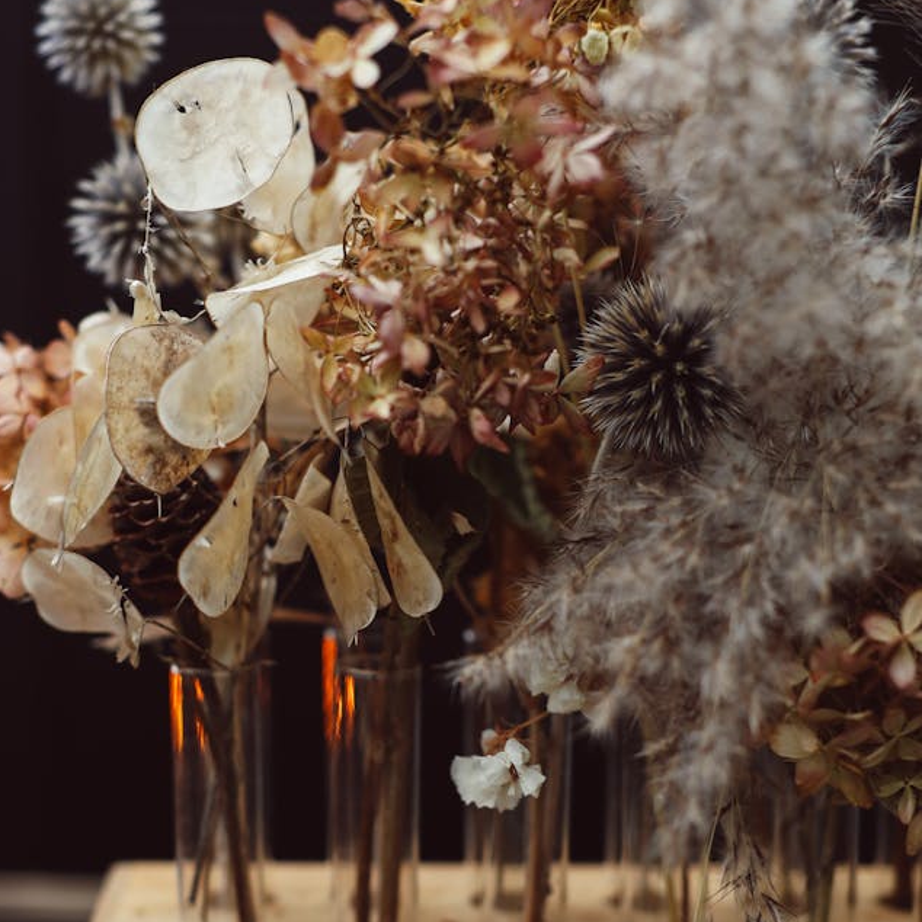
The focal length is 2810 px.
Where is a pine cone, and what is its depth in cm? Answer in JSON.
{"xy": [157, 537], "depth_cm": 60.8}
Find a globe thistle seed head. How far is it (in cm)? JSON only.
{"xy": [656, 377], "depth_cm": 56.6}
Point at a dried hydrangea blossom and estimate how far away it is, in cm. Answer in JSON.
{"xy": [474, 179], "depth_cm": 56.7}
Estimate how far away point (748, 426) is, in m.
0.571
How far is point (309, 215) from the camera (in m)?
0.601
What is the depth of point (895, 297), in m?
0.548
